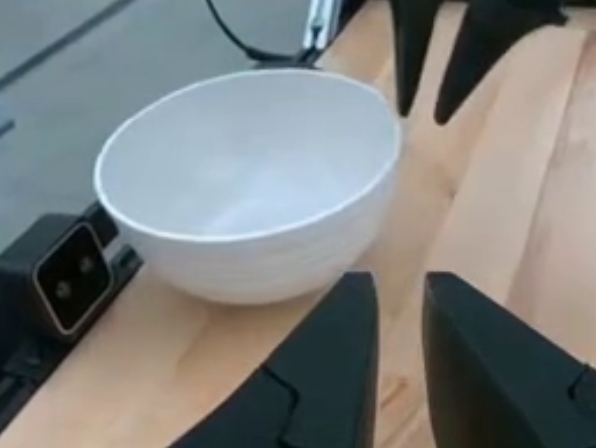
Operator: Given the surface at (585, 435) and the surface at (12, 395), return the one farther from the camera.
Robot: the surface at (12, 395)
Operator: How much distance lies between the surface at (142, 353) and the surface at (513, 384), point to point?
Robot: around 30.9 cm
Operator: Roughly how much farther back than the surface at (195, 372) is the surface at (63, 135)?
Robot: around 184.1 cm
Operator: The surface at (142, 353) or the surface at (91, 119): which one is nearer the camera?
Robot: the surface at (142, 353)
